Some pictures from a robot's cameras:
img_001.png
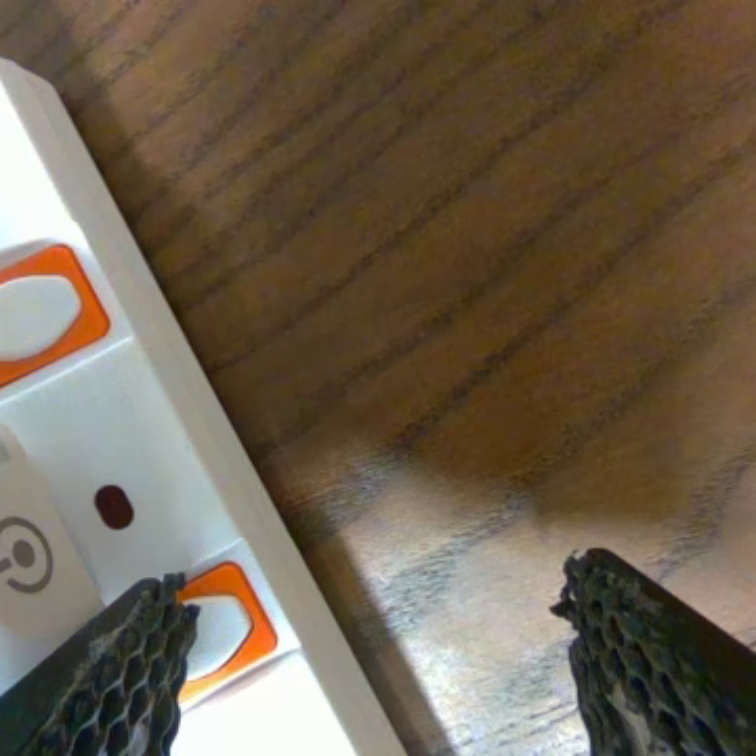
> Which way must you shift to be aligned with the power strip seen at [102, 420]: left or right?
left
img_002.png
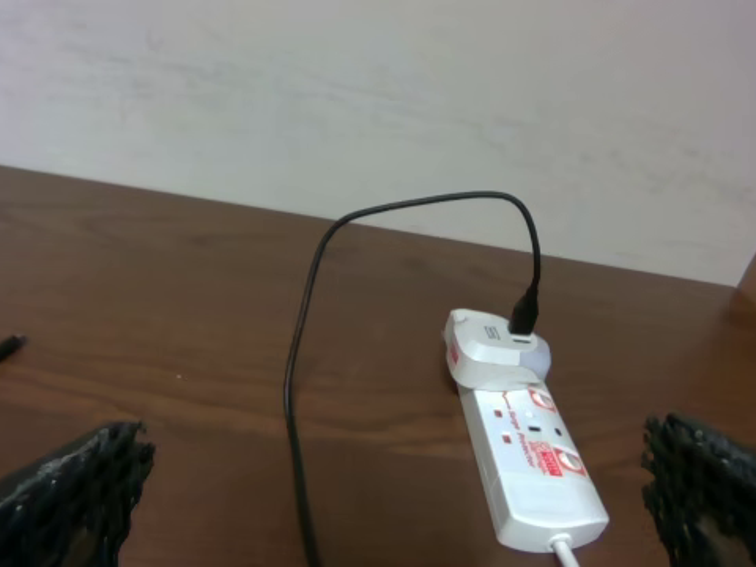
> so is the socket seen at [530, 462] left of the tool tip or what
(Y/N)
N
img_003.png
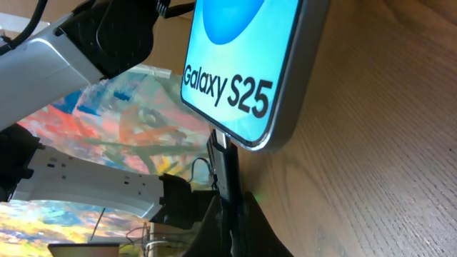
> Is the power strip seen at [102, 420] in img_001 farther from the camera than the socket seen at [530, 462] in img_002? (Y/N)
N
